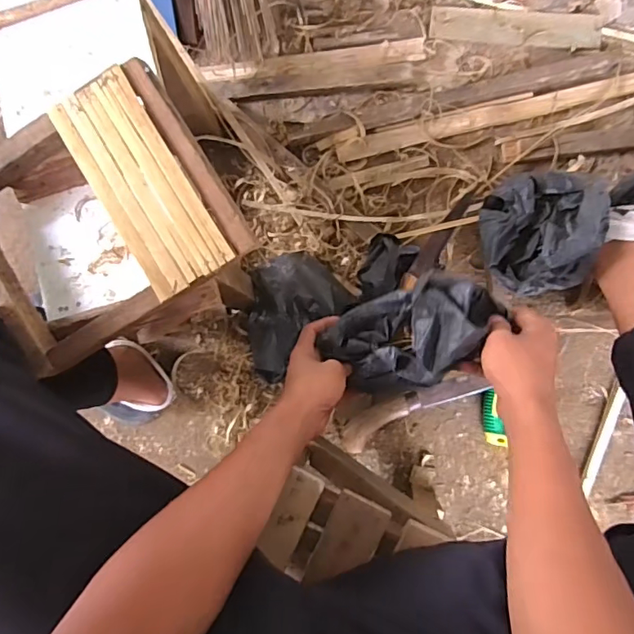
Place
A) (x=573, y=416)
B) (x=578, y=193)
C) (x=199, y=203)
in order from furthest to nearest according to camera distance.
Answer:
(x=573, y=416) → (x=578, y=193) → (x=199, y=203)

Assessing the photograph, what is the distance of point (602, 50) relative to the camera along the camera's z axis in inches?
30.06

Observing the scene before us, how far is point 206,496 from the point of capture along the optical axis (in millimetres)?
396

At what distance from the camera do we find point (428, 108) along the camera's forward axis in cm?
77.4

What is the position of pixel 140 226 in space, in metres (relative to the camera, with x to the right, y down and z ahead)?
(-0.164, -0.083, 0.461)

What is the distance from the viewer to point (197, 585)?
35.1 centimetres

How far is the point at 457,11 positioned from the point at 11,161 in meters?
0.692

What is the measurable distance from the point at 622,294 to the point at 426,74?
0.450 m

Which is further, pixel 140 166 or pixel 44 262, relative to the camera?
pixel 44 262

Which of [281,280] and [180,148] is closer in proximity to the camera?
[180,148]

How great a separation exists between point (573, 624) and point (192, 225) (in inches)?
17.00

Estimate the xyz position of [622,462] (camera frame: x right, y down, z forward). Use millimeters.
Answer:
(455, 217, 744)

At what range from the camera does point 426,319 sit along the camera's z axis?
505 mm

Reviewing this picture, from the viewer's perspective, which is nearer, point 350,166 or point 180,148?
point 180,148

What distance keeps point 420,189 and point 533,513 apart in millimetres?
529

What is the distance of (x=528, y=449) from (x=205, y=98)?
2.094 ft

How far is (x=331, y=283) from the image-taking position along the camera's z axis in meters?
0.721

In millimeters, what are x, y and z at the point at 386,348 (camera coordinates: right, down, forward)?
(78, 35, 560)

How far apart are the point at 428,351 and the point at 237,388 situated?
372mm

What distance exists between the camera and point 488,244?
685mm

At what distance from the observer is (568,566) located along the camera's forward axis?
1.203ft

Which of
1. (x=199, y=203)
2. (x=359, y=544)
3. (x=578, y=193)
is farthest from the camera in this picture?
(x=578, y=193)

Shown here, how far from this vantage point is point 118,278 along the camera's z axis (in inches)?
20.22
